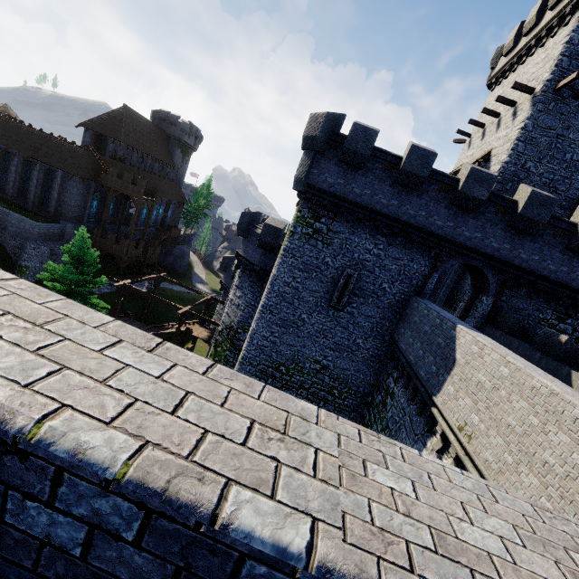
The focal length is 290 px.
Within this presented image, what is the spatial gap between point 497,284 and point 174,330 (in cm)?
2543

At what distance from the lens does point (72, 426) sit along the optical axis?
3.79ft

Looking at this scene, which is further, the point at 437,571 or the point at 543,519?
the point at 543,519

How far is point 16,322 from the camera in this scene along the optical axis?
63.2 inches

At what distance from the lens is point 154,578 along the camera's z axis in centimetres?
113

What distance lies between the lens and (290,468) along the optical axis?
137 centimetres

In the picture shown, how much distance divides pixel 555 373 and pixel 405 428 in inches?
225

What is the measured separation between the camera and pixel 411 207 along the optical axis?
14898 millimetres

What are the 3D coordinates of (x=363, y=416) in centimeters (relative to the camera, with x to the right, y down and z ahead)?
(433, 746, 1700)

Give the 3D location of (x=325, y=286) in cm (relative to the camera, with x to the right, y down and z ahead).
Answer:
(205, -18, 1664)

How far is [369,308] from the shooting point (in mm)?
16547

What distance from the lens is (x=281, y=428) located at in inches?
63.5

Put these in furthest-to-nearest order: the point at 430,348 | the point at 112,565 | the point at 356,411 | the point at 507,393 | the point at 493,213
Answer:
the point at 356,411 > the point at 493,213 > the point at 430,348 > the point at 507,393 > the point at 112,565

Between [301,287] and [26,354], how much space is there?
15.5 meters

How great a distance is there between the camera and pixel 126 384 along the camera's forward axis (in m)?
1.48

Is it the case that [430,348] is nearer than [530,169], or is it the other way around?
[430,348]

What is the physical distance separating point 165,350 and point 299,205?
15.3m

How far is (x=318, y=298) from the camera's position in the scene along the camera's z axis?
55.2 feet

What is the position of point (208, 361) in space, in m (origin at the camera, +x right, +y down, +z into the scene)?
(-0.55, 0.49, 1.96)

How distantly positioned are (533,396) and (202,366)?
300 inches

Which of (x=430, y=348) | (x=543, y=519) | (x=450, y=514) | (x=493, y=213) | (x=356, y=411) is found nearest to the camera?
(x=450, y=514)

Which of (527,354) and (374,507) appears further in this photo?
(527,354)

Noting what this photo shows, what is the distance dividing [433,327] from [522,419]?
19.1 ft
